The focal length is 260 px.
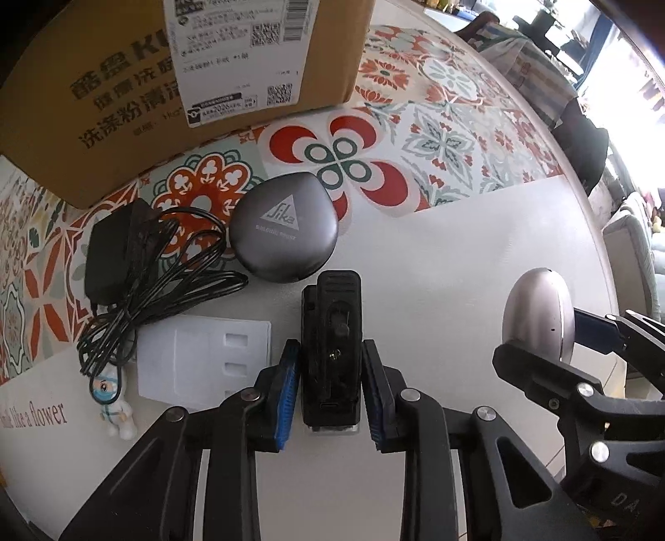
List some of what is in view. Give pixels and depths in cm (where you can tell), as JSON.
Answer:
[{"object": "white rectangular block", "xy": [204, 362], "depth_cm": 10.8}, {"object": "cardboard box", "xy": [124, 83]}, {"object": "rounded grey case", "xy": [283, 233], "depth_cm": 11.1}, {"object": "tangled cable", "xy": [136, 274]}, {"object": "white table", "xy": [457, 249], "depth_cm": 15.0}, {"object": "small white figurine", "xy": [124, 425]}]

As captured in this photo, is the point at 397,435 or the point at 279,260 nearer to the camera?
the point at 397,435

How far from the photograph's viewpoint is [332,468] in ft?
0.388

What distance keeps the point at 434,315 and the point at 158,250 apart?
15.6cm

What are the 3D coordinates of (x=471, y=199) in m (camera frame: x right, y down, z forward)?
(0.104, -0.061, 0.160)

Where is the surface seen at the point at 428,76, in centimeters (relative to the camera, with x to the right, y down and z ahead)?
(10.4, -21.8, 18.9)

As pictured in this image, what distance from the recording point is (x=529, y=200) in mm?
171

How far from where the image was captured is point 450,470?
0.149ft

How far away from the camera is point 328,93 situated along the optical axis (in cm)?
14.2

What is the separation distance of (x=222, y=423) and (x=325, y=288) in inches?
2.53

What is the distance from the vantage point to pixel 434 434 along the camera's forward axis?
0.058 metres

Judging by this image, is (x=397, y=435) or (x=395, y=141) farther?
(x=395, y=141)

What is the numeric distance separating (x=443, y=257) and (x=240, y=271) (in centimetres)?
12.1

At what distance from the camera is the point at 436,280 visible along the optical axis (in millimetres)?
145

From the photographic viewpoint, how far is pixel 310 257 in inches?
4.53

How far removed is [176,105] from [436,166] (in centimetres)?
17.7

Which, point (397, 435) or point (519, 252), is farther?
point (519, 252)

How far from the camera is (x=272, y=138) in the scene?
151 millimetres
